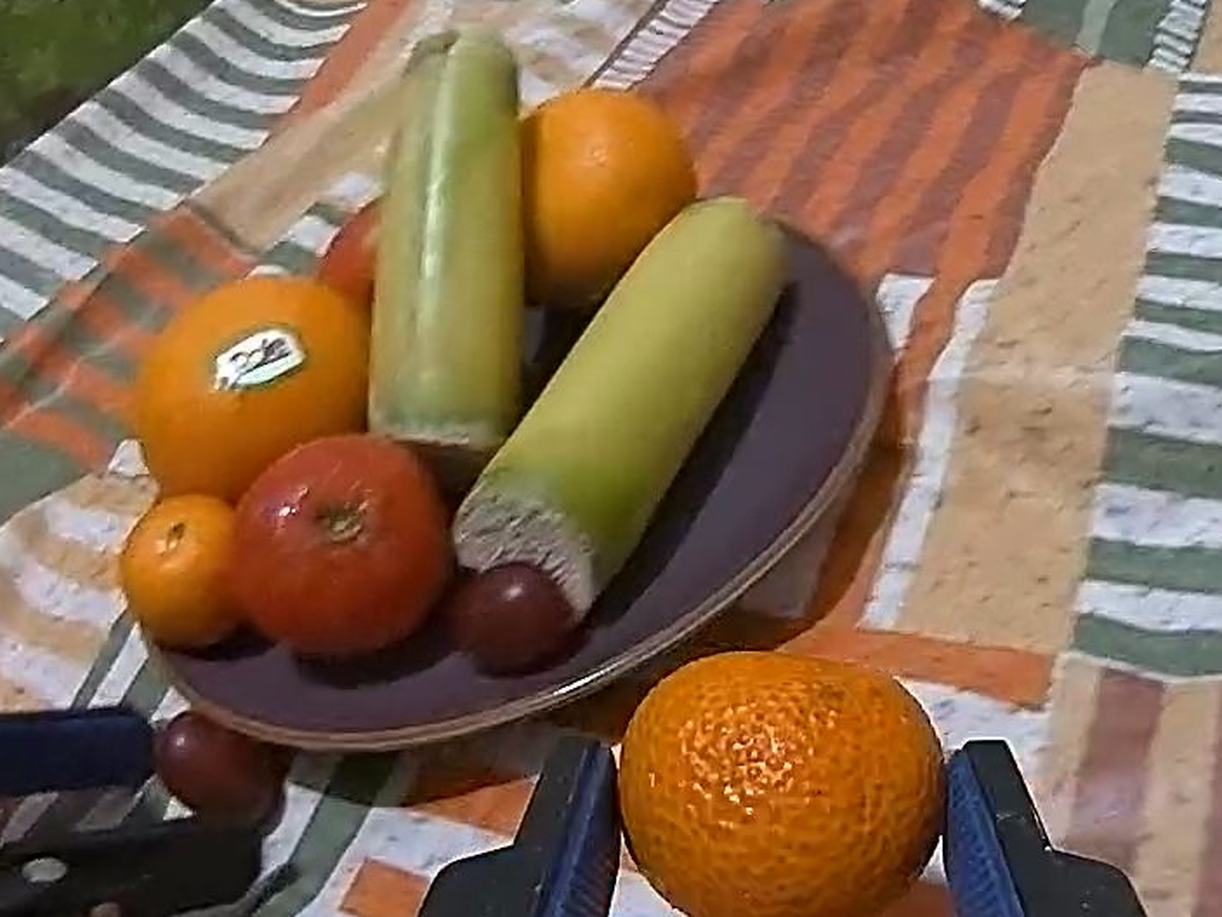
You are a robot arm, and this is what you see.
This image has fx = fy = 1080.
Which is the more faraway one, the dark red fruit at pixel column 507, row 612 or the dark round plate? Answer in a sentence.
My answer is the dark round plate.

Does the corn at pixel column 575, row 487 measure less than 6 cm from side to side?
Yes

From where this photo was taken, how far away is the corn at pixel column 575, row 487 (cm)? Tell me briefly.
Depth: 19.5 cm.

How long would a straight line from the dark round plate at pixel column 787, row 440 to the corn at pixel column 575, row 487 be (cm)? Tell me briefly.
~5.0 cm

